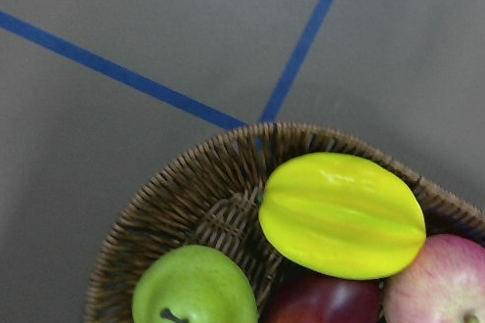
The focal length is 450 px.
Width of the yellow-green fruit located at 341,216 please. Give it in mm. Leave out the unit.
66

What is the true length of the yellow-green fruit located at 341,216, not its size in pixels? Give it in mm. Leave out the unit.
94

